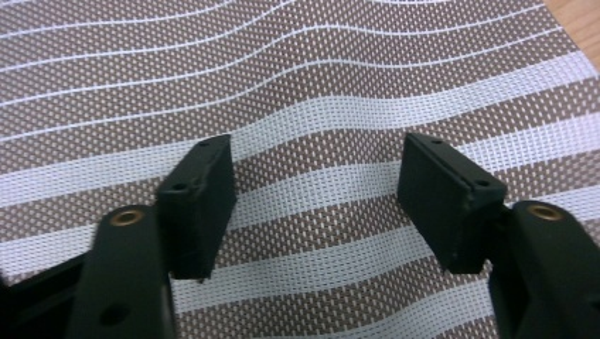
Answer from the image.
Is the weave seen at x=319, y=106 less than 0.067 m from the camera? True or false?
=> False.
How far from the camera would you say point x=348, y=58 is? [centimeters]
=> Its depth is about 12.4 cm.
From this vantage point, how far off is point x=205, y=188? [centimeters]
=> Estimated at 7.9 cm.
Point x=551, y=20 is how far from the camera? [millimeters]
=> It's roughly 129 mm from the lens.
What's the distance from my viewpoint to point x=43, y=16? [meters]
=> Somewhere near 0.137 m.
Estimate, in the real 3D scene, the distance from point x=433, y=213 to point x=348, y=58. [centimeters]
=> ~7.1 cm
